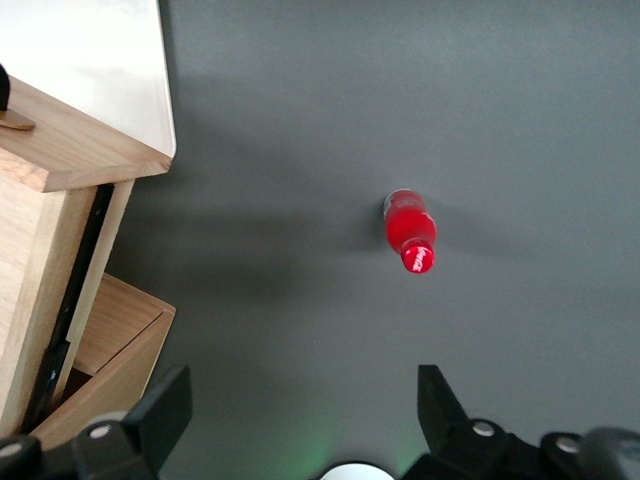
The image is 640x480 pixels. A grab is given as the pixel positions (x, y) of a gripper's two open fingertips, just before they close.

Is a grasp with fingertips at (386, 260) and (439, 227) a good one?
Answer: Yes

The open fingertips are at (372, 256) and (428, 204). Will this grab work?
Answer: No

